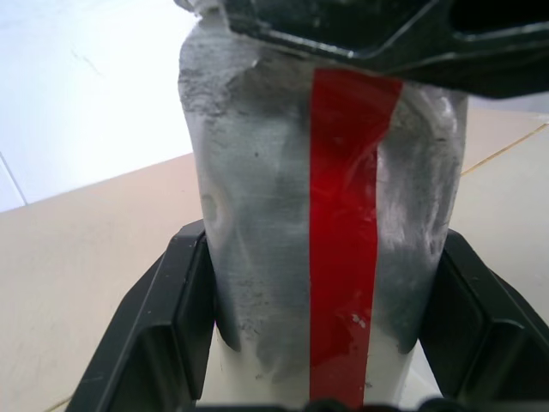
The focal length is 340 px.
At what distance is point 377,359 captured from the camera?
0.072 meters

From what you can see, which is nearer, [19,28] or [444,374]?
[444,374]

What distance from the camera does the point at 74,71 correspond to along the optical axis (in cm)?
47.9

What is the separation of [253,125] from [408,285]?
42mm

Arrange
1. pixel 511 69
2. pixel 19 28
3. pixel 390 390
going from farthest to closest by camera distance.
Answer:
pixel 19 28 → pixel 390 390 → pixel 511 69

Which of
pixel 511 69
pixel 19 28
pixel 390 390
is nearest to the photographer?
pixel 511 69

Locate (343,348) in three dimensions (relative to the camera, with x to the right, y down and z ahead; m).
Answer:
(0.014, 0.028, 0.068)

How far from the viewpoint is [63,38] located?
46.0 cm

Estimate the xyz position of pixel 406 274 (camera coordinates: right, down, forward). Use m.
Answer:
(0.025, 0.013, 0.064)

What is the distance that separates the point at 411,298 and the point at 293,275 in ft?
0.085

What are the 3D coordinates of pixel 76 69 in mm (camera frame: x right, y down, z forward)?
(-284, -198, 480)

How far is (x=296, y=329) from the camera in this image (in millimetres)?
66

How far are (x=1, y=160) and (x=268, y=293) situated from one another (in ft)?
1.877

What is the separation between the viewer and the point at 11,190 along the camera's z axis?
0.500 m

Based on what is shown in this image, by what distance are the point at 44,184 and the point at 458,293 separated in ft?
1.952

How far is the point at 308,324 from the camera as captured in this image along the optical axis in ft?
0.214

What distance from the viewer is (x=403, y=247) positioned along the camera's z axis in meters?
0.061

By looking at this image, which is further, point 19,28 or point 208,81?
point 19,28

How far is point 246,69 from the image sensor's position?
0.178 feet

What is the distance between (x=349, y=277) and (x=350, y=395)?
0.105ft

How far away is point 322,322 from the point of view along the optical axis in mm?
65
